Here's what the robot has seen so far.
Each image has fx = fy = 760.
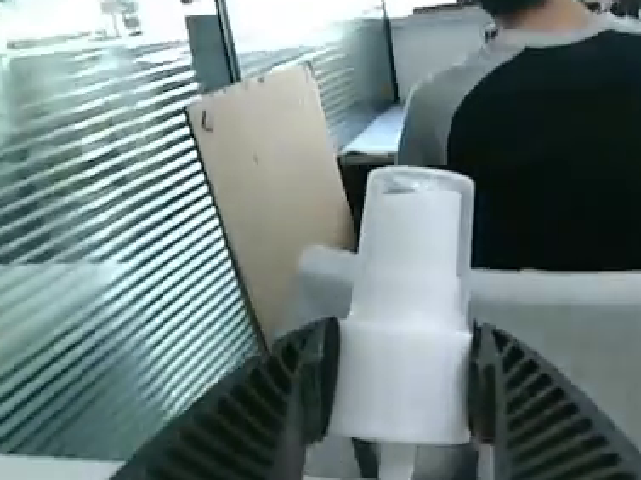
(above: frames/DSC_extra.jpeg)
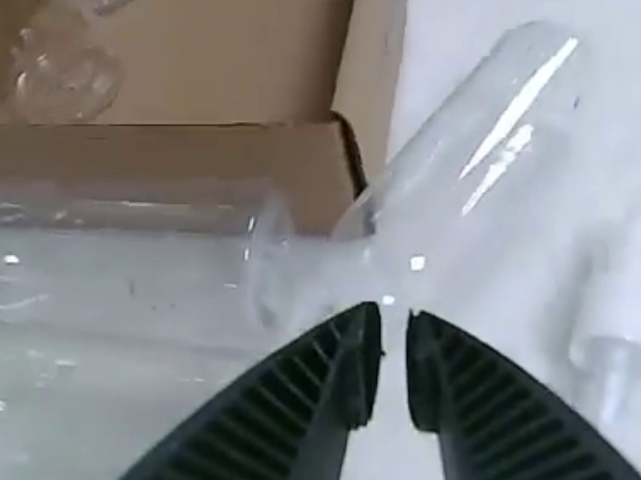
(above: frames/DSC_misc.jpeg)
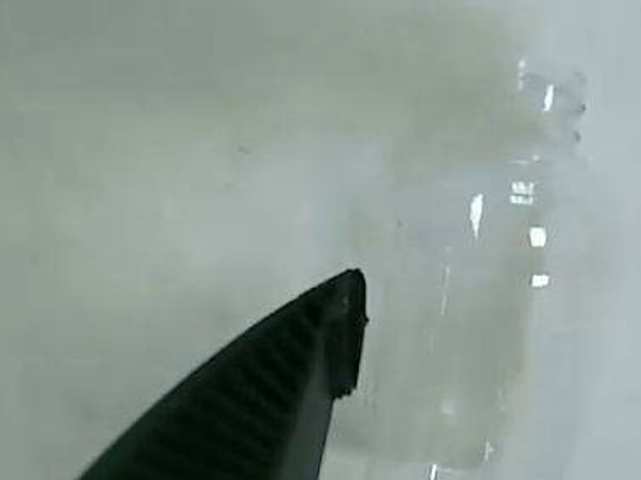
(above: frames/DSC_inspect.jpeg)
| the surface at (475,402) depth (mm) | 187 |
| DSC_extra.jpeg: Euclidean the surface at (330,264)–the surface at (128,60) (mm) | 779 |
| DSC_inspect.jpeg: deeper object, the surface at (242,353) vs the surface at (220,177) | surface at (220,177) |
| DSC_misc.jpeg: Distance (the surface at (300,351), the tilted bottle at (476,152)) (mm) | 162 |
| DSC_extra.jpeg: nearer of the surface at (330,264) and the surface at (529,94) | surface at (330,264) |
